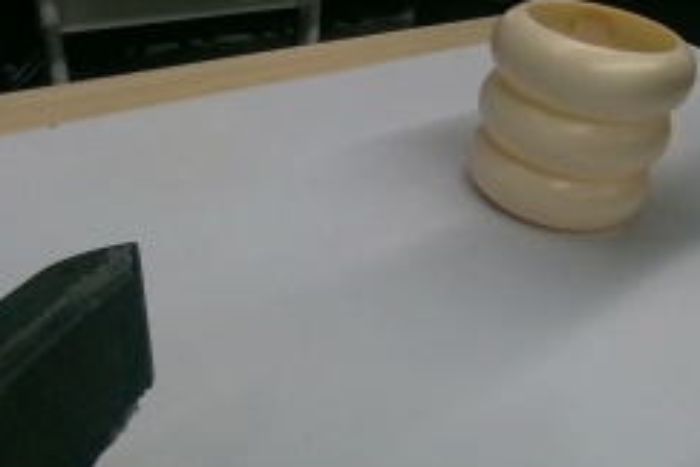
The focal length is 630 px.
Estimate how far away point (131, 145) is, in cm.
34.7
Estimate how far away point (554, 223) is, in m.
0.33
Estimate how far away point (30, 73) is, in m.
1.58
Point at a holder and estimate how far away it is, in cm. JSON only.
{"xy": [580, 113], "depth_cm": 29.3}
